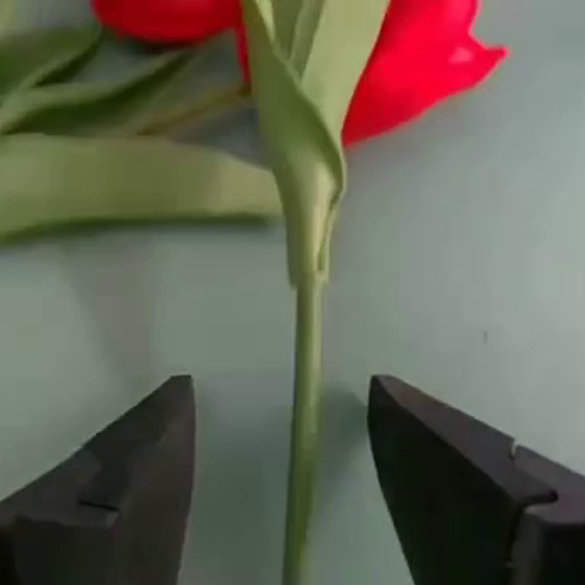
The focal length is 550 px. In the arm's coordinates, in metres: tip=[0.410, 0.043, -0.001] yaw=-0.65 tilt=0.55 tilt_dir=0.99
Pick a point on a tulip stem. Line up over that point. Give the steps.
Tulip stem: at (301, 421)
Where the gripper would land: (296, 398)
Offset right in the picture ~ 0.001 m
Offset up in the picture ~ -0.004 m
Picture right, in the arm's axes = (cos(yaw), sin(yaw)) = (cos(-0.65), sin(-0.65)) = (0.796, -0.605)
Picture up, in the arm's axes = (-sin(yaw), cos(yaw)) = (0.605, 0.796)
Move = offset right * picture right + offset up * picture up = 0.001 * (0.796, -0.605) + (-0.004) * (0.605, 0.796) = (-0.002, -0.004) m
Goal = tip + move = (0.410, 0.043) + (-0.002, -0.004) = (0.408, 0.039) m
Distance to move = sqrt((-0.002)**2 + (-0.004)**2) = 0.004 m
Lined up already (within 0.02 m)? 0.004 < 0.02, so yes
